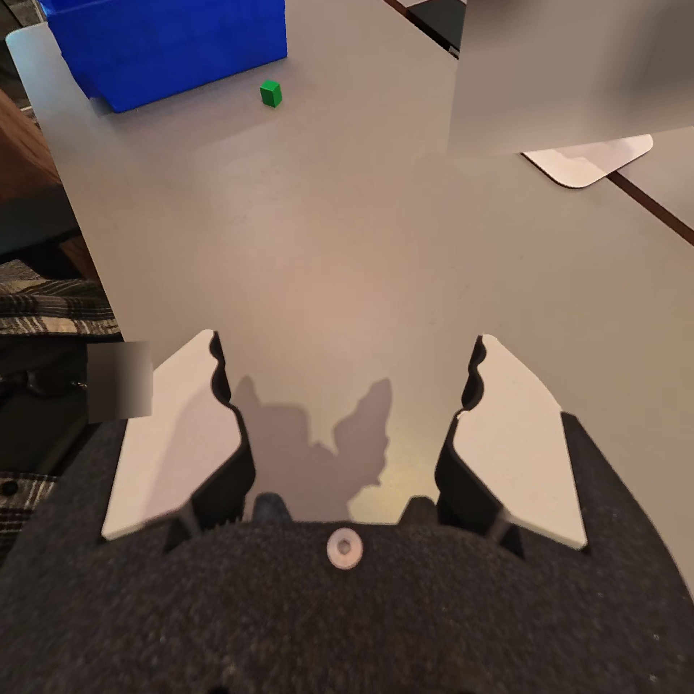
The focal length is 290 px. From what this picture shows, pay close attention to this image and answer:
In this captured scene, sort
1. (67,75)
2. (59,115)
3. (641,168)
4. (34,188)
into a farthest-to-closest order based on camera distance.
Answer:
(34,188)
(67,75)
(59,115)
(641,168)

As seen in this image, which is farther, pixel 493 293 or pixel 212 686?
pixel 493 293

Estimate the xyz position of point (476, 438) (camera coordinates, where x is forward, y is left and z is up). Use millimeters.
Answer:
(74, -33, -23)

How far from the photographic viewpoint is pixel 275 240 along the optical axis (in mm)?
330

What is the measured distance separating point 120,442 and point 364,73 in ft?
1.879

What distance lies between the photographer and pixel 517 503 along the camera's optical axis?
0.060m

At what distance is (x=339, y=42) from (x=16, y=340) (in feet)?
1.971

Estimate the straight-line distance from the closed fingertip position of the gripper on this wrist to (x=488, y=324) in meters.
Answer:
0.209

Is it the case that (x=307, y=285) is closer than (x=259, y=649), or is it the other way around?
(x=259, y=649)

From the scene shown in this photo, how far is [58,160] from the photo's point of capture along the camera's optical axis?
1.220 feet

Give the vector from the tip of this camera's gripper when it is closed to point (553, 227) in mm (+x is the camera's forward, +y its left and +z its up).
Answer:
(194, -240, 129)

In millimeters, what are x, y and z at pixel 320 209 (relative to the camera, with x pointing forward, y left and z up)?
(346, 32, 163)

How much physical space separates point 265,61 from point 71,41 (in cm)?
23.4

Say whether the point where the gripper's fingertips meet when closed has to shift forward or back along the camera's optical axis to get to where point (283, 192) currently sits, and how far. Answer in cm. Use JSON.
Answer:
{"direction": "forward", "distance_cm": 21.2}

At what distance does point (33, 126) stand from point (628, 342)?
3.814ft

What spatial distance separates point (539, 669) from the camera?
3.8cm

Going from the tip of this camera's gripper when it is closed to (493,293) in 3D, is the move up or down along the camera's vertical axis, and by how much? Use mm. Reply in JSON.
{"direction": "up", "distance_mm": 47}

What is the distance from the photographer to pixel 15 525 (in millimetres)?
240

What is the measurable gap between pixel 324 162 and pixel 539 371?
348 mm

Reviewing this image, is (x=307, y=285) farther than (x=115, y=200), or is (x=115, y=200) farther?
(x=115, y=200)

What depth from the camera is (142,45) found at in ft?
1.168

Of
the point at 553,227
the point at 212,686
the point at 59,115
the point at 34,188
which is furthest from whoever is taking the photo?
the point at 34,188

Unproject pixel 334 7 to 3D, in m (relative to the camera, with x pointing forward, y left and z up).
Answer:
(0.500, 0.021, 0.584)

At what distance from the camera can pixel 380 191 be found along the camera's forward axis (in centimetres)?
35.6

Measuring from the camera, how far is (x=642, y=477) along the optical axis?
245 mm

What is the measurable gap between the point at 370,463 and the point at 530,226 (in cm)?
32.0

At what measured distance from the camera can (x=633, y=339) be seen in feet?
0.950
